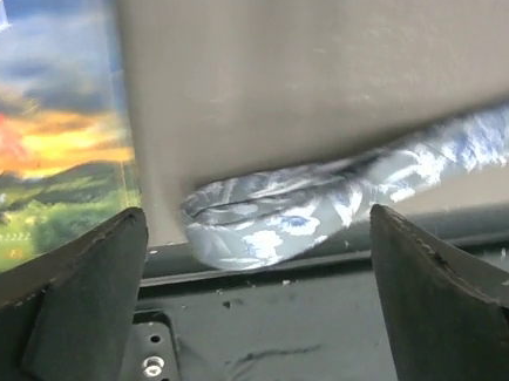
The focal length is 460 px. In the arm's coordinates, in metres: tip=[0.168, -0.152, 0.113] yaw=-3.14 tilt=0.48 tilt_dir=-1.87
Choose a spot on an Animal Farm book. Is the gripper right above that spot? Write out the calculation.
Animal Farm book: pixel (4, 158)
Spot straight below the gripper: (228, 114)
Gap right in the picture: about -0.115 m
Gap up in the picture: about -0.014 m
Picture right, in the arm's axes = (cos(yaw), sin(yaw)) = (cos(-3.14), sin(-3.14)) = (-1.000, -0.002)
Picture up, in the arm's axes = (-sin(yaw), cos(yaw)) = (0.002, -1.000)
Move = gap right * picture right + gap up * picture up = -0.115 * (-1.000, -0.002) + (-0.014) * (0.002, -1.000) = (0.115, 0.014) m
Target = tip + move = (0.168, -0.152) + (0.115, 0.014) = (0.283, -0.138) m
Distance to move = sqrt(0.115^2 + 0.014^2) = 0.116 m
Lined up (within 0.02 m)? 0.116 >= 0.02, so no
